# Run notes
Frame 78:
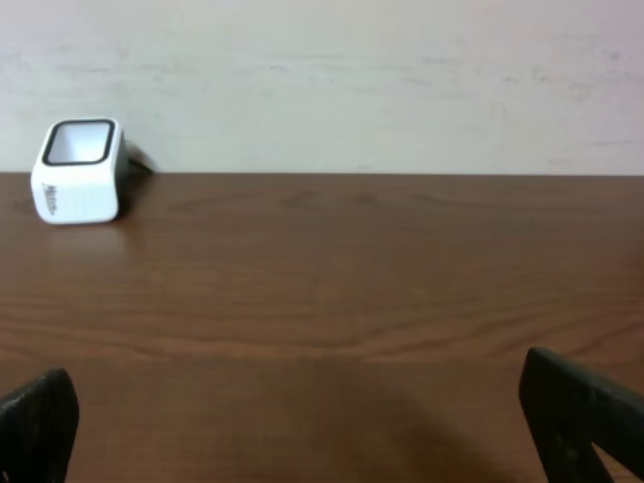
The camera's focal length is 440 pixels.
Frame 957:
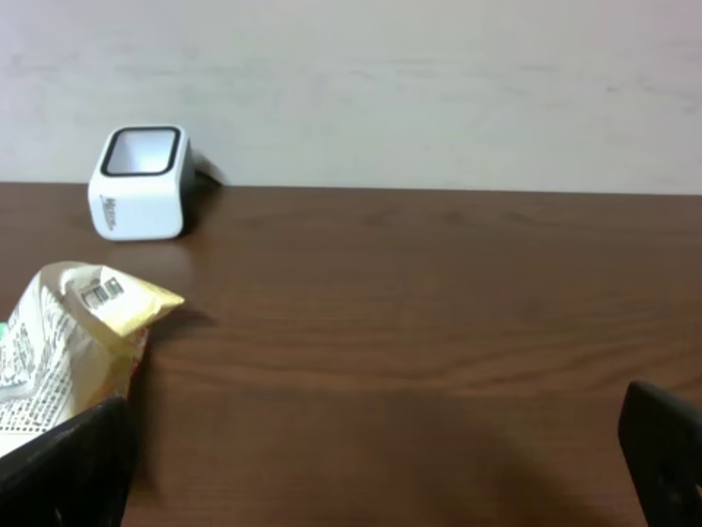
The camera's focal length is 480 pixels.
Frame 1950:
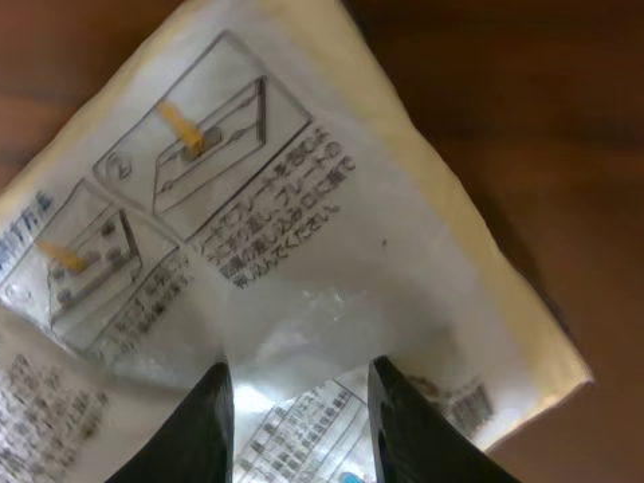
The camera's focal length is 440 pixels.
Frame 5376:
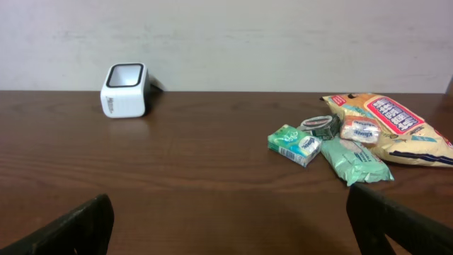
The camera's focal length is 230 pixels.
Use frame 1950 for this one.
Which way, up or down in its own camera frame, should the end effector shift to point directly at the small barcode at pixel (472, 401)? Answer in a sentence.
In the camera picture, the jaws need to travel toward the small barcode at pixel (472, 401) by going down.
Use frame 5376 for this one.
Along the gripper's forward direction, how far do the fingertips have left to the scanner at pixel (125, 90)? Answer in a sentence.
Ignoring sideways offset, the scanner at pixel (125, 90) is ahead of the fingertips along the approach axis by 37.0 cm.
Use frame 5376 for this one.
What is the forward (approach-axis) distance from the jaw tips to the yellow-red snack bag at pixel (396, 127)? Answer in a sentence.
Along the tool axis, the yellow-red snack bag at pixel (396, 127) sits beyond the tool tip by 27.4 cm.
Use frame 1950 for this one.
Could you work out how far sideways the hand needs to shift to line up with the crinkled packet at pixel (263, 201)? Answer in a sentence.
To be in line with the crinkled packet at pixel (263, 201), the fingertips should slide 0.5 cm to the left.
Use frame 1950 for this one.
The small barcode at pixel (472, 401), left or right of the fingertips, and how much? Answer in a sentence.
Lining my fingers up with the small barcode at pixel (472, 401) takes a sideways move of 4.7 cm to the right.
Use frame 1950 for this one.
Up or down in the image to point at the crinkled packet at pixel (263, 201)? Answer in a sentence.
In my own camera frame, to point at the crinkled packet at pixel (263, 201) I have to go up.
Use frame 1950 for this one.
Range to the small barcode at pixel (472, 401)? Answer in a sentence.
The distance from the camera to the small barcode at pixel (472, 401) is 10.9 cm.
